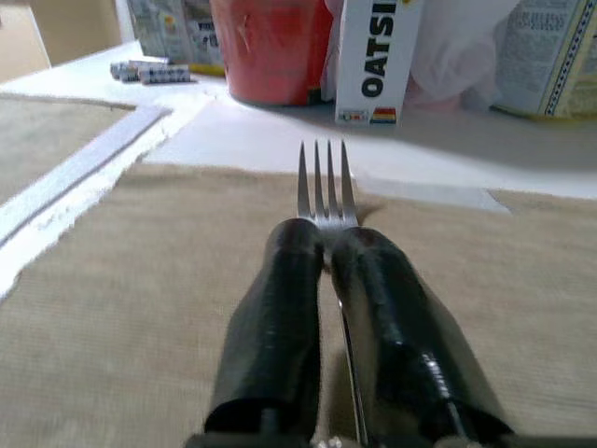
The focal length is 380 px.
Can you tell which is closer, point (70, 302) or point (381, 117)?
point (70, 302)

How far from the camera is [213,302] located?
0.122 meters

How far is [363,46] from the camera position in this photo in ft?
0.765

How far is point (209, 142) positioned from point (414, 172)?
126mm

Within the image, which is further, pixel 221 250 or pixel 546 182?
pixel 546 182

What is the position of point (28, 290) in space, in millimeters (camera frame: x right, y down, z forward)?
(-92, 25, 125)

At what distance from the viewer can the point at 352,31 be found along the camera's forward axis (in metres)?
0.228

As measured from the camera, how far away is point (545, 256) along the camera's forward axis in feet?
0.476

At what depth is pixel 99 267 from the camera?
136 millimetres

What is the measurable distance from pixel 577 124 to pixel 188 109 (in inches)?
11.30

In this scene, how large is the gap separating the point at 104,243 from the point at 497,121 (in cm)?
26.7

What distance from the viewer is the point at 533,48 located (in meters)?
0.254

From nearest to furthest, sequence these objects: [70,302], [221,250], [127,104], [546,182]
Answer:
[70,302]
[221,250]
[546,182]
[127,104]

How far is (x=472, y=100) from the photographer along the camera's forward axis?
290mm

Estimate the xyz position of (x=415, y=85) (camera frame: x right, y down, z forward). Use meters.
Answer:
(0.079, -0.091, 0.259)

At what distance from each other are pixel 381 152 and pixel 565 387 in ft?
0.506

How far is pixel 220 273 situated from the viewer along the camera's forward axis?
134mm

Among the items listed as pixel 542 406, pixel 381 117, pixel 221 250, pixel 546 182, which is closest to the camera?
pixel 542 406

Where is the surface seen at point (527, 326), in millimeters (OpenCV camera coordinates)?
(70, 34, 116)

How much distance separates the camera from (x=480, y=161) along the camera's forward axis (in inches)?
8.66

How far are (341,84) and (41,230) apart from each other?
189 millimetres

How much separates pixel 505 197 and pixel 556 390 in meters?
0.106

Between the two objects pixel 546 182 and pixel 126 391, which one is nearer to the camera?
pixel 126 391
